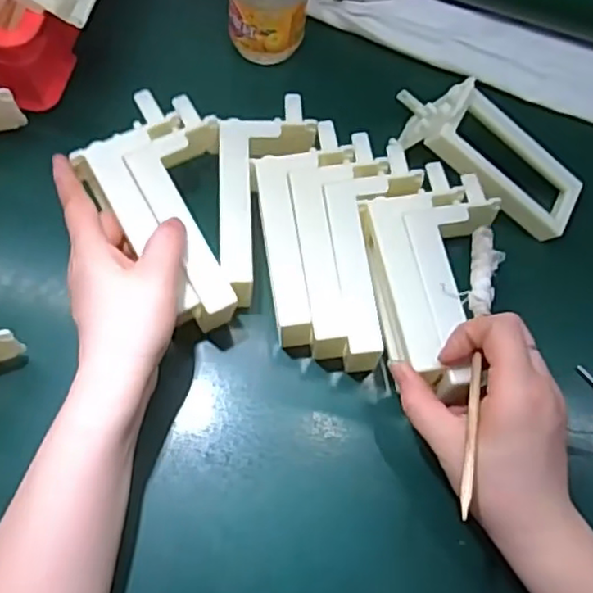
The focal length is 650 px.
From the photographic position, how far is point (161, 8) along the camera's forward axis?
21.15 inches

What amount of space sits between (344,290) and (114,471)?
0.175m

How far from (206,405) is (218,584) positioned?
4.23 inches

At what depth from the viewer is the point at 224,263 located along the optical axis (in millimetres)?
412

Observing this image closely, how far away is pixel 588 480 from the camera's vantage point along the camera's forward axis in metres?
0.446

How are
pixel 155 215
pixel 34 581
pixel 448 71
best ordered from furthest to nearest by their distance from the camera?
pixel 448 71, pixel 155 215, pixel 34 581

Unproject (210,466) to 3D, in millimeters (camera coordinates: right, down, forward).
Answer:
(-55, 107, 415)

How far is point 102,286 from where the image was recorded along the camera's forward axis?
1.159ft

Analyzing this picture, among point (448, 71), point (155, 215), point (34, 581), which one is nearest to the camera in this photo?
point (34, 581)

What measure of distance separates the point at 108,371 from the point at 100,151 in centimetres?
14.9

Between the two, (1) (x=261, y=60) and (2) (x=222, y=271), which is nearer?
(2) (x=222, y=271)

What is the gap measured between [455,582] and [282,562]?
0.342 ft

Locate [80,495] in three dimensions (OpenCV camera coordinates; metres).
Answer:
(-0.110, 0.101, 0.331)

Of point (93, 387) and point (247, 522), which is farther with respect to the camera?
point (247, 522)

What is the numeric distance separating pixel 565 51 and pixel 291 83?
0.220 m

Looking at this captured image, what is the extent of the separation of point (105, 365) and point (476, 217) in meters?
0.256

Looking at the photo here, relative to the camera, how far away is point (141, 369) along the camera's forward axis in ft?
1.156

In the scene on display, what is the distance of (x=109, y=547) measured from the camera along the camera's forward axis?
346mm

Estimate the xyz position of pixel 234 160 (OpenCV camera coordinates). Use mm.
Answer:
(-42, -93, 439)

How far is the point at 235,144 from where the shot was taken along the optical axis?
0.443 m

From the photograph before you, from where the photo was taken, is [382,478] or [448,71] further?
[448,71]

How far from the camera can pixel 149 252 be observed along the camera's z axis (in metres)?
0.368

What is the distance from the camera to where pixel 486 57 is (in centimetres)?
52.6
